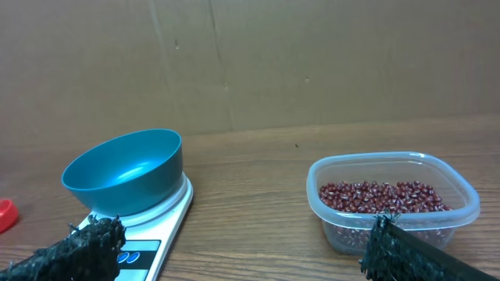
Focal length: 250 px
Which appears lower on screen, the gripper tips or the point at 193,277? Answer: The point at 193,277
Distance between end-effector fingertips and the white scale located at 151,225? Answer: About 29.0 centimetres
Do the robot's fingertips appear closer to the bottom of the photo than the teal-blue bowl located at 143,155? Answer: Yes
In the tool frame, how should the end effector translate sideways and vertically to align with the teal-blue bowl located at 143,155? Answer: 18.5 centimetres left, 13.8 centimetres down
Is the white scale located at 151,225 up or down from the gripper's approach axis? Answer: Down
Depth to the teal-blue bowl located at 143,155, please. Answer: About 44.3 centimetres
